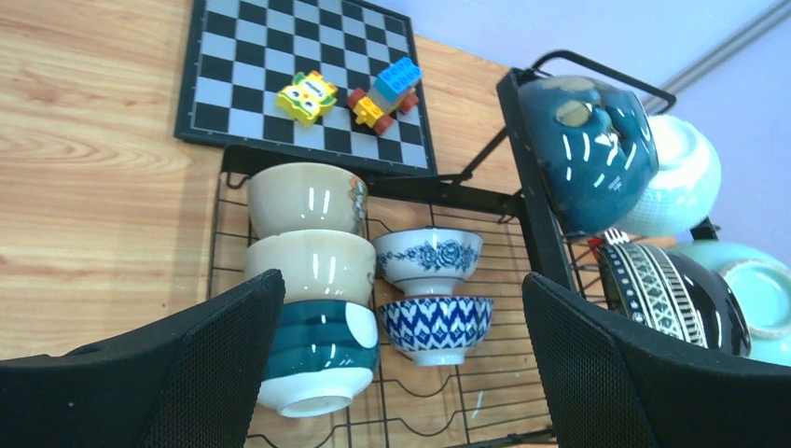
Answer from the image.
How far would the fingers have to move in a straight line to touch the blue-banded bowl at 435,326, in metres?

0.214 m

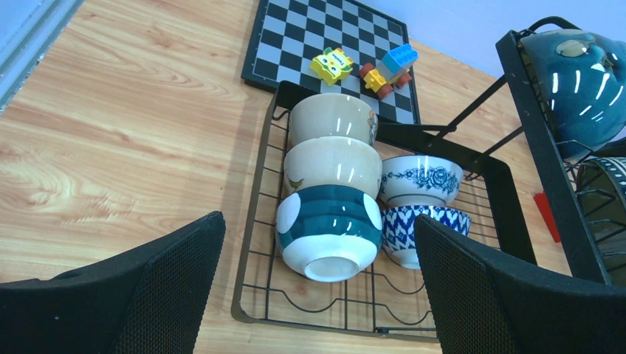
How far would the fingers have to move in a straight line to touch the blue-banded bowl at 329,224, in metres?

0.142 m

